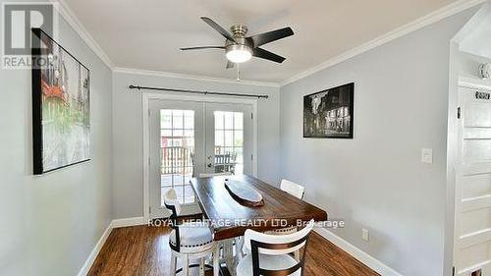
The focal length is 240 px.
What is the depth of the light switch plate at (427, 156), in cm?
197.3
